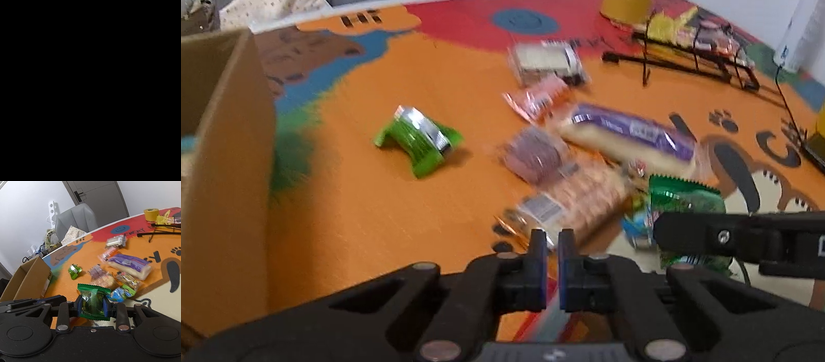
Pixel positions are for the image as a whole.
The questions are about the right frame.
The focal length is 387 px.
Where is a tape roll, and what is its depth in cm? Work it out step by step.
Position in the image: (626, 3)
Edges: (601, 0), (650, 10)
Apparent span = sqrt((650 - 601)**2 + (10 - 0)**2) = 50 px
Actual span ~ 7.9 cm
Depth = focal length * actual span / apparent span = 387 * 7.9 / 50 = 61.1 cm
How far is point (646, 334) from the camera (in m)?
0.065
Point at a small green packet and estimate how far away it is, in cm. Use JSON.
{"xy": [417, 138], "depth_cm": 25.9}
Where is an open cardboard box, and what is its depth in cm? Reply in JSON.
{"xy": [221, 163], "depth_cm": 13.0}
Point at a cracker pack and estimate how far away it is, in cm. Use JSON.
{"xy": [578, 199], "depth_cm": 24.6}
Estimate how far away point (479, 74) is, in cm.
38.5
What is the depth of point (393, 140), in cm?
27.6
